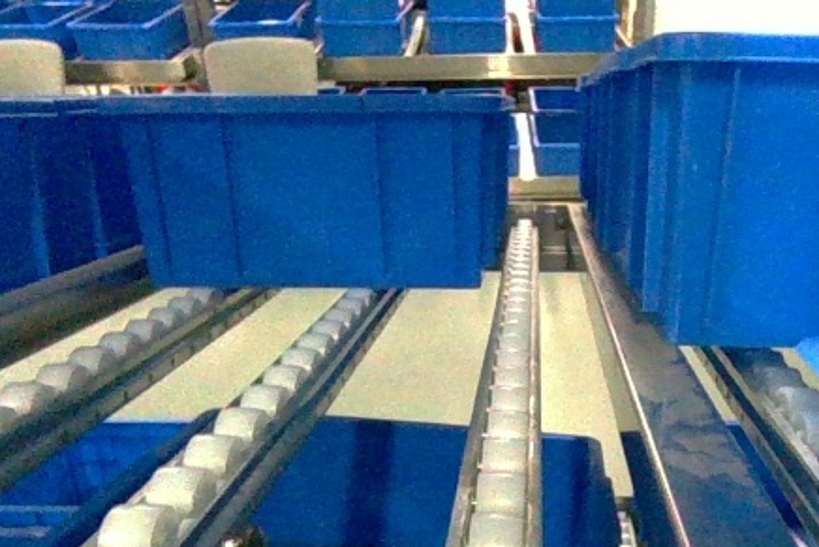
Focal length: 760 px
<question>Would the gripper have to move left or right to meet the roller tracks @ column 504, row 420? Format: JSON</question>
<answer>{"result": "left"}</answer>
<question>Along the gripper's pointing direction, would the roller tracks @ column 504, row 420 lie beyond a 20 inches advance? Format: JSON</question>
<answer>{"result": false}</answer>
